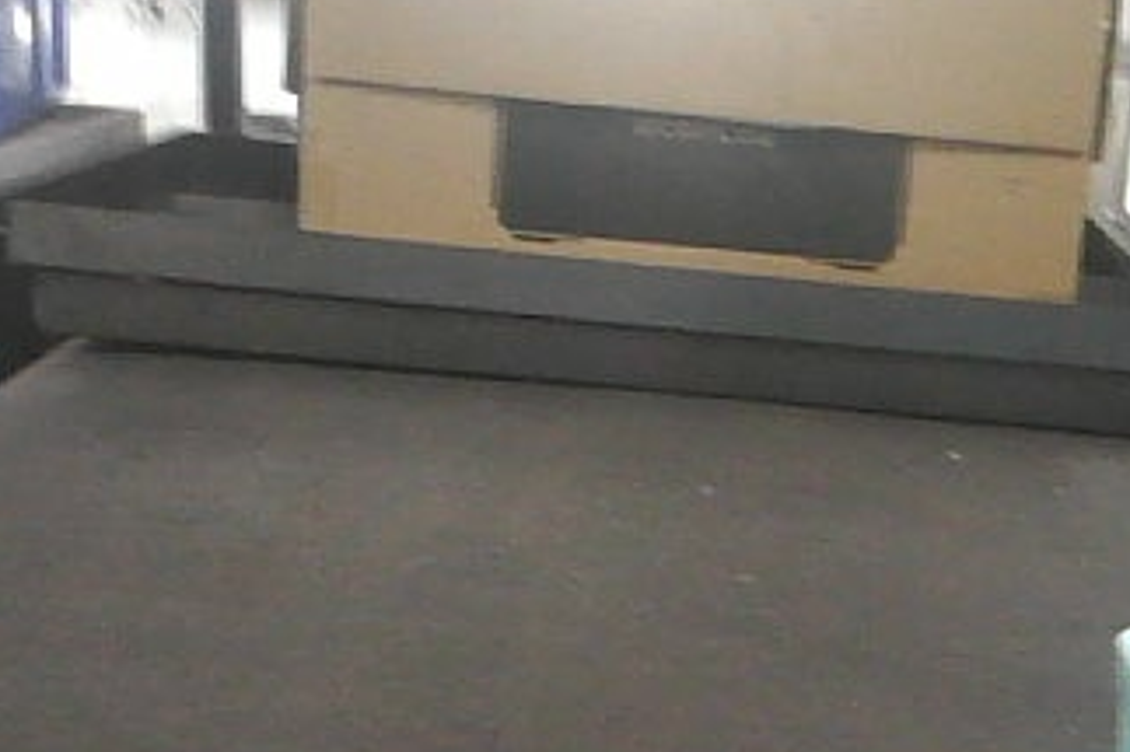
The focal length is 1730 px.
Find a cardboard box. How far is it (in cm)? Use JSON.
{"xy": [830, 33], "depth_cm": 97.7}
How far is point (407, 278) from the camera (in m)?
0.995
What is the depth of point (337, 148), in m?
0.990
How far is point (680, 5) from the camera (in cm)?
97.0
